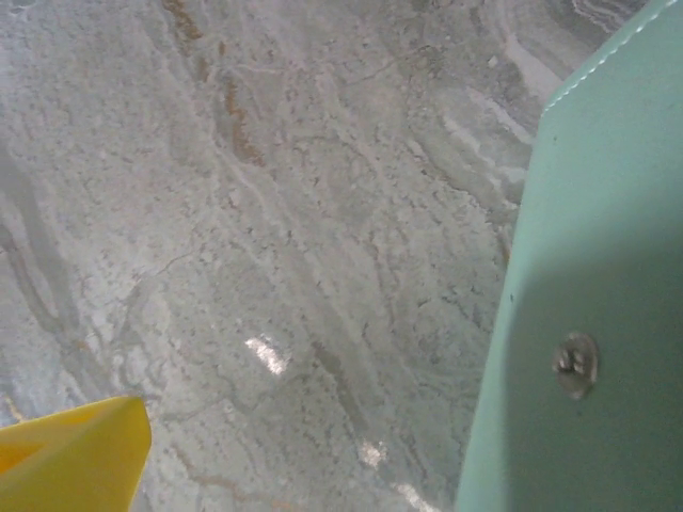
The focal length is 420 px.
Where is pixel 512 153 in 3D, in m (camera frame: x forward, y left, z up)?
(0.109, -0.045, 0.027)

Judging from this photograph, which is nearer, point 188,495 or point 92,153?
point 188,495

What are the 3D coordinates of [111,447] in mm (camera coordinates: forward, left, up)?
(81, 45, -37)

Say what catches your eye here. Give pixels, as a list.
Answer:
- card holder (599,320)

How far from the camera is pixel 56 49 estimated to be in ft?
0.549

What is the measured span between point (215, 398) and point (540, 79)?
0.435 feet

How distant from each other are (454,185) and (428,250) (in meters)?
0.019

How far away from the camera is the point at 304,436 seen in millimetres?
122

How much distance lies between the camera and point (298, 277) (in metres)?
0.126

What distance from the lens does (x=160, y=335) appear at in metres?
0.141

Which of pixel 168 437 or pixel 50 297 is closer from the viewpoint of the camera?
pixel 168 437

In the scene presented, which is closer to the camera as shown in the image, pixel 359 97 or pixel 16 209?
pixel 359 97

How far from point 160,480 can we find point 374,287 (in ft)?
0.317

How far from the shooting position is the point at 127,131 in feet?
0.498

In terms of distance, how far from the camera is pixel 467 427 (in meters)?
0.108

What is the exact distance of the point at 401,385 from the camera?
0.374 ft

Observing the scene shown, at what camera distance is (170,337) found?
13.9 centimetres
